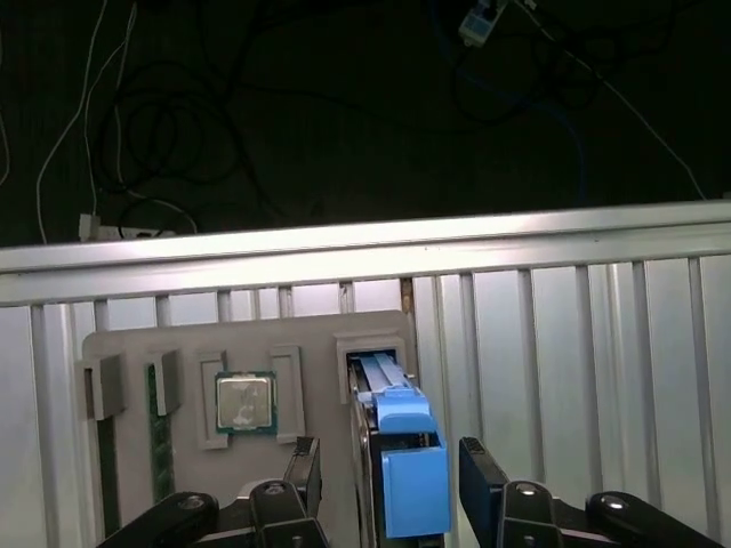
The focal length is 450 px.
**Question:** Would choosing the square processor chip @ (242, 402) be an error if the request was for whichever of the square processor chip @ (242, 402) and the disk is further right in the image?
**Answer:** yes

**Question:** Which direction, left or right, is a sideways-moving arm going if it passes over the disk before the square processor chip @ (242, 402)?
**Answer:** left

